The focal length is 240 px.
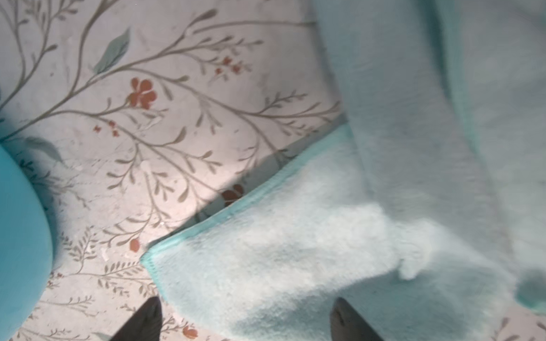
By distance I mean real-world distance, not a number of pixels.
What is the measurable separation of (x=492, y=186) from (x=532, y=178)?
1.9 centimetres

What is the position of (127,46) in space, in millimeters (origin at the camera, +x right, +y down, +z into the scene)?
(-74, -58, 115)

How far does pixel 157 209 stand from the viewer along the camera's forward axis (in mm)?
142

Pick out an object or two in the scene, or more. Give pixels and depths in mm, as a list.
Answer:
- pale aqua cloth [397,151]: 116 mm

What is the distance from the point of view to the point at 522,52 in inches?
4.29

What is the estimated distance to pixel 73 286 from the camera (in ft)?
0.54

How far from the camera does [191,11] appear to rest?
11.1 cm

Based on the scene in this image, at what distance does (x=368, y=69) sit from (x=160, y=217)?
0.14 metres

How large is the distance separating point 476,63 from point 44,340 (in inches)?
13.50

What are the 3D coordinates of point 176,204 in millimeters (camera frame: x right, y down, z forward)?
(-60, 19, 141)

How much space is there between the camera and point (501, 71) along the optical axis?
0.11 m

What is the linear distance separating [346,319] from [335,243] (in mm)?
57

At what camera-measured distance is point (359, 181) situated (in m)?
0.13

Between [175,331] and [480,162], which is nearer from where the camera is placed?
[480,162]

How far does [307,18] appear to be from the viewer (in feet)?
0.37

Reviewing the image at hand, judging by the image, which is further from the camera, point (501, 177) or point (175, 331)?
point (175, 331)

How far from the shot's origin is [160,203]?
0.14 meters

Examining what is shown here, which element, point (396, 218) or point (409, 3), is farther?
point (396, 218)
